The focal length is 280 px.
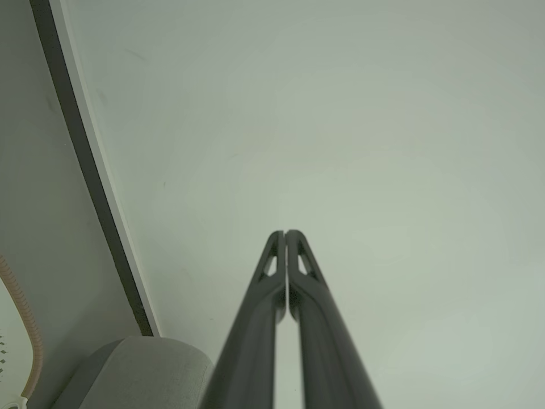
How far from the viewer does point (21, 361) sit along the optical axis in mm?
381

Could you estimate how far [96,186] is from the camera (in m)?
0.683

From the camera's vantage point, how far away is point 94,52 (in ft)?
1.841

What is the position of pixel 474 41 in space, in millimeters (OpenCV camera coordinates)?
(381, -308, 504)

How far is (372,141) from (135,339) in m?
0.759

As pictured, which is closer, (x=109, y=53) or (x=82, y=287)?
(x=109, y=53)

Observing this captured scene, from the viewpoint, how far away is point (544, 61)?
1.651ft

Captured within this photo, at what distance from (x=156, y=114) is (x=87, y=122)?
0.158 metres

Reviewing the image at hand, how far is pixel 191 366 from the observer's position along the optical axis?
62.7 cm

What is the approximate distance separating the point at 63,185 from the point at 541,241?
1.183 meters

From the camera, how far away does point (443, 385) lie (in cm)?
97.6

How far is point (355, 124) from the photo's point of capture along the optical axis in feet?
1.937

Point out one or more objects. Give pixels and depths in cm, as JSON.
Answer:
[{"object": "basket", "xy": [1, 295], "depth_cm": 35.4}]

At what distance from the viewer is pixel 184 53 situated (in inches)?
21.75

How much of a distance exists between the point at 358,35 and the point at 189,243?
24.46 inches

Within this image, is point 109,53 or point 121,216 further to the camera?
point 121,216

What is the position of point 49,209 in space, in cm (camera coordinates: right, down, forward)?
(-46.9, 1.1, 57.7)

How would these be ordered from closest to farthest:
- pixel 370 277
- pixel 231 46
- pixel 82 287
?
pixel 231 46 < pixel 82 287 < pixel 370 277
